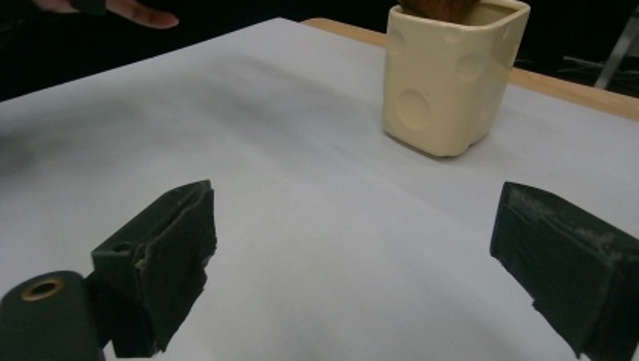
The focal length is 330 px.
<question>How far off is pixel (223, 326) from whoever took this picture?
A: 12.2 cm
B: 18.6 cm</question>
<answer>B</answer>
<question>Between pixel (583, 69) and pixel (467, 233), which is further from where the shot was taken?
A: pixel (467, 233)
B: pixel (583, 69)</question>
<answer>B</answer>
<question>Distance between the cup at (447, 78) and pixel (613, 201) please
A: 14.9 cm
B: 9.6 cm</question>
<answer>A</answer>
<question>The cup at (447, 78) is how far from the camera?
A: 14.2 cm
B: 23.2 cm</question>
<answer>B</answer>
<question>I want to know how far pixel (471, 216) is from the camera.
A: 13.8 cm
B: 23.5 cm
C: 40.0 cm</question>
<answer>B</answer>
